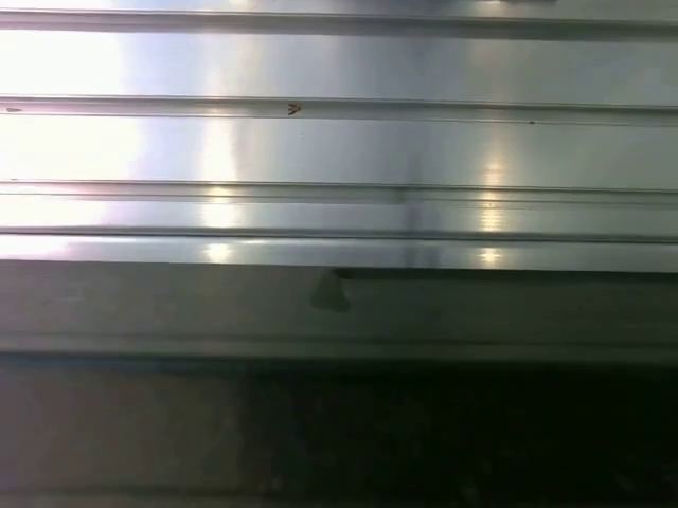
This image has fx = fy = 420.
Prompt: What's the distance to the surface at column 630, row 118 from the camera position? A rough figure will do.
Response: 201 mm

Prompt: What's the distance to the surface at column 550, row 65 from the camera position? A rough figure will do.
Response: 194 mm

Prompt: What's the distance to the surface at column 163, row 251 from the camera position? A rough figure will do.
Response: 224 mm

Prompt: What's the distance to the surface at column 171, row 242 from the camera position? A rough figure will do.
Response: 222 mm

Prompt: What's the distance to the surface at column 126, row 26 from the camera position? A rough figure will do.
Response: 194 mm

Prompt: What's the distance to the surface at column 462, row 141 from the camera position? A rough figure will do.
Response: 203 mm

